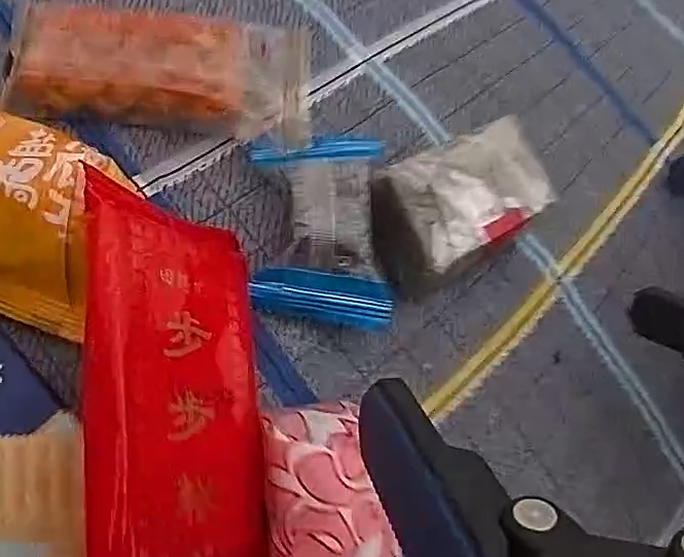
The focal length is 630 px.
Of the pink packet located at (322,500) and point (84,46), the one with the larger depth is point (84,46).
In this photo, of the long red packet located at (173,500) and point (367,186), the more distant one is point (367,186).
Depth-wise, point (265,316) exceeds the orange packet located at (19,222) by 4.3 centimeters.
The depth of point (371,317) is 18.3 centimeters.
